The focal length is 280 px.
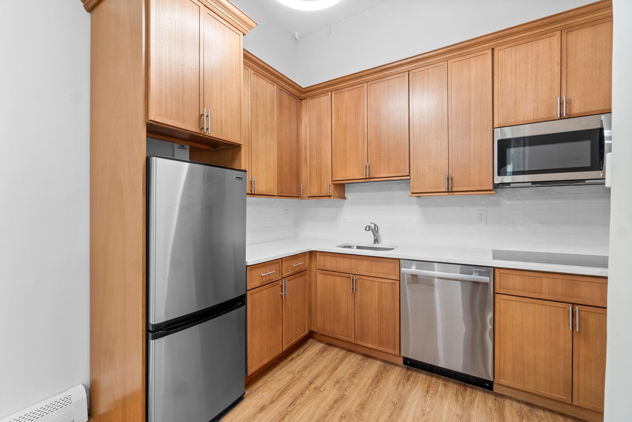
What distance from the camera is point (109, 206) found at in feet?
5.50

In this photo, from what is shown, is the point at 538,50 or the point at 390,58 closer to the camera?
the point at 538,50

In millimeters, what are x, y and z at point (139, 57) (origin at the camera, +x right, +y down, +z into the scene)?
(-919, -802, 1479)

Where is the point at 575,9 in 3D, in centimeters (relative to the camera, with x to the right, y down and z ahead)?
(178, -138, 195)

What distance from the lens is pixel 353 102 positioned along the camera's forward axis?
2896 millimetres

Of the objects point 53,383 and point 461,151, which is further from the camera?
point 461,151

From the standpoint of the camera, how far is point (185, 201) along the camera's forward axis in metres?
1.57

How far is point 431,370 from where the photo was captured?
229 cm

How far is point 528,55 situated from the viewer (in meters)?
2.12

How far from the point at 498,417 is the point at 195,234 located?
2192mm

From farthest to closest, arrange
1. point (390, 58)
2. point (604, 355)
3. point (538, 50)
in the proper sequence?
1. point (390, 58)
2. point (538, 50)
3. point (604, 355)

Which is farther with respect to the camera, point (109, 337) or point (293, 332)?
point (293, 332)

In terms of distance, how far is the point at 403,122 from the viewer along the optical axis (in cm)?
264

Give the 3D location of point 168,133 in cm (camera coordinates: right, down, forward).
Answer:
(-94, -49, 181)

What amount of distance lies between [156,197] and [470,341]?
2.27 metres

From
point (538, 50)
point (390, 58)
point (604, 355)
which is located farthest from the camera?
point (390, 58)

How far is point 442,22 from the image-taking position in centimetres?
263

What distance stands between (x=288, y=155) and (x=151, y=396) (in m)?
2.25

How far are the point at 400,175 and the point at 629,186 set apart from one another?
2.10 metres

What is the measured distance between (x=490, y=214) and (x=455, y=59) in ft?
4.47

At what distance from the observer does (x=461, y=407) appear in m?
1.88

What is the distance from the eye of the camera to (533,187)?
232 cm

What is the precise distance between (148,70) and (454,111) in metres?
2.24
